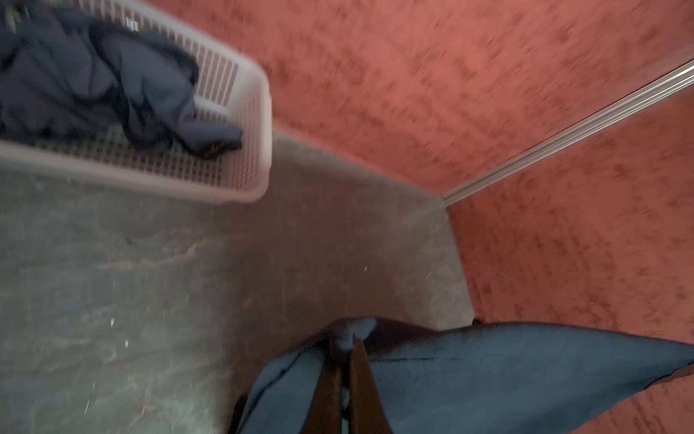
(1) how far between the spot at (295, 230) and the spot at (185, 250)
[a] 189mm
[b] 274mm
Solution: [a]
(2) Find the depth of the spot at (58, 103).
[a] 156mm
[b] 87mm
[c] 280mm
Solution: [c]
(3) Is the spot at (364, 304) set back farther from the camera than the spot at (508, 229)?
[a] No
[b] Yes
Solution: [a]
